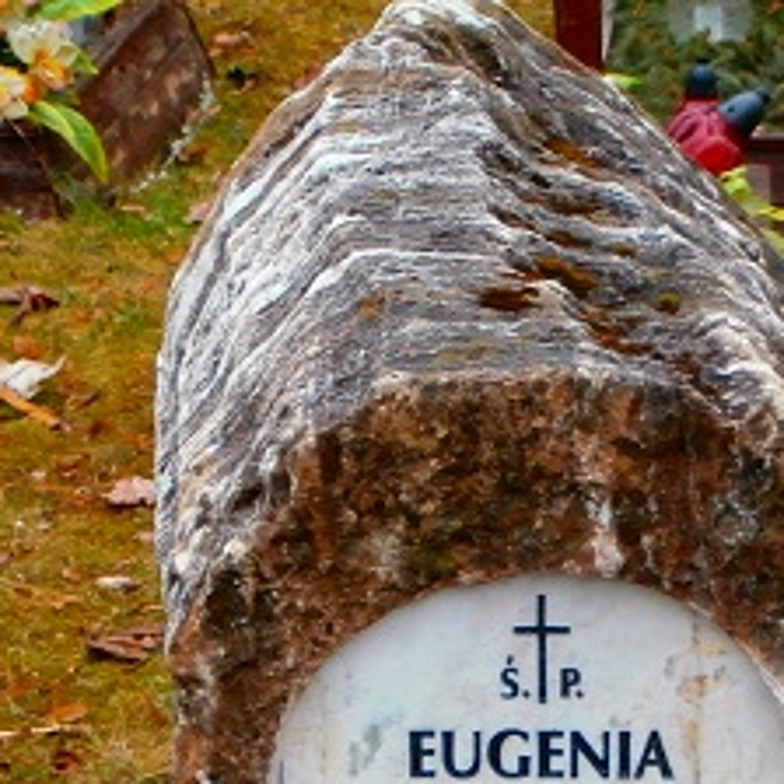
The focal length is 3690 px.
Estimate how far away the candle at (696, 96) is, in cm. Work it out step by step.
Opposite edges: (709, 61), (679, 142)
True size ≈ 15.7 cm
Size in pixels = √((709 − 679)² + (142 − 61)²) = 86 px
Depth = focal length × true size / size in pixels = 3690 × 15.7 / 86 = 673.6 cm
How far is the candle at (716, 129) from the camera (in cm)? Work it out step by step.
Opposite edges: (665, 128), (756, 128)
True size ≈ 15.2 cm
Size in pixels = 756 − 665 = 91 px
Depth = focal length × true size / size in pixels = 3690 × 15.2 / 91 = 616.4 cm
